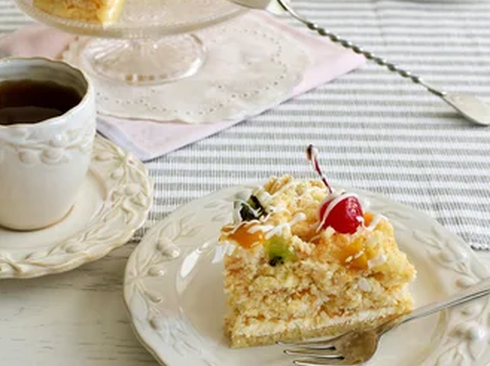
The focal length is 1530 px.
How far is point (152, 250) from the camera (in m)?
1.115
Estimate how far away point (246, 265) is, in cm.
106.0
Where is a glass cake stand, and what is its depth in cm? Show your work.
Position in the image: (146, 29)
Edges: (30, 17), (245, 11)
Size in the image = √((245 - 30)² + (17 - 11)²) = 215 px
Real size ≈ 19.7 cm
Distance from the camera = focal length · real size / size in the image = 1530 · 19.7 / 215 = 140.2 cm
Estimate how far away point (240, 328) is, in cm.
105.1
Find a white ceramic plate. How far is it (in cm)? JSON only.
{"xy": [26, 252], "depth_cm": 112.7}
